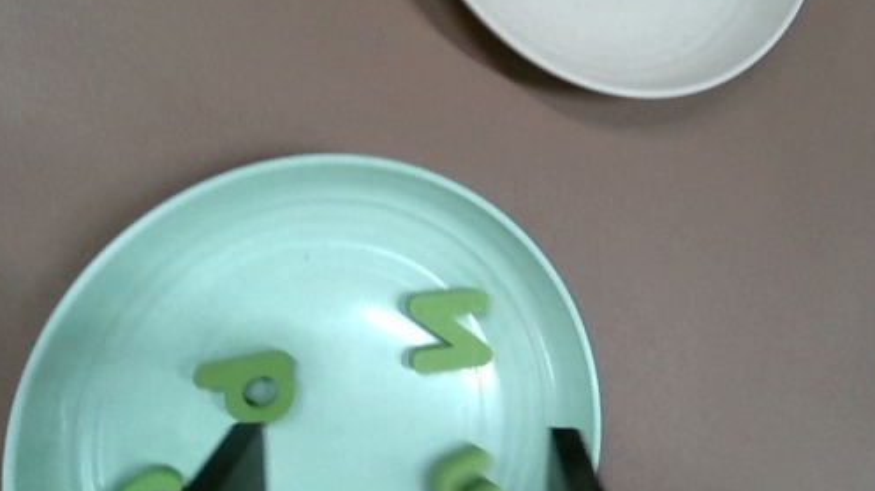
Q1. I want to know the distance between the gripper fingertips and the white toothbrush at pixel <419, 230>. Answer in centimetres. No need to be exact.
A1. not visible

Q2. Where in the image can you see a green plate?
A2. <340, 264>

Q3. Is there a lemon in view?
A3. no

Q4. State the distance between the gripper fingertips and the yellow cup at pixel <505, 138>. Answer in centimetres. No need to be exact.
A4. not visible

